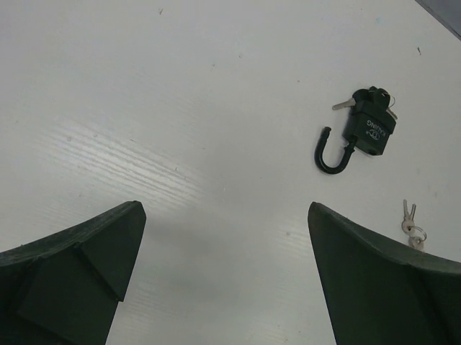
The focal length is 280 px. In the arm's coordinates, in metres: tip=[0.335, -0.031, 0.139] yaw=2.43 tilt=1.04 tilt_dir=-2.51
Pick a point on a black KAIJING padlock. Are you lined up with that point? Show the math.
Black KAIJING padlock: at (370, 126)
Going straight down, the gripper lands at: (180, 205)
Offset right in the picture ≈ 0.217 m
Offset up in the picture ≈ 0.096 m
Picture right, in the arm's axes = (cos(yaw), sin(yaw)) = (cos(2.43), sin(2.43)) = (-0.757, 0.653)
Picture up, in the arm's axes = (-sin(yaw), cos(yaw)) = (-0.653, -0.757)
Move = offset right · picture right + offset up · picture up = 0.217 · (-0.757, 0.653) + 0.096 · (-0.653, -0.757) = (-0.227, 0.069) m
Target = tip + move = (0.335, -0.031) + (-0.227, 0.069) = (0.108, 0.038) m
Length of the move = √((-0.227)² + 0.069²) = 0.237 m
Lined up (within 0.02 m)? 0.237 ≥ 0.02, so no
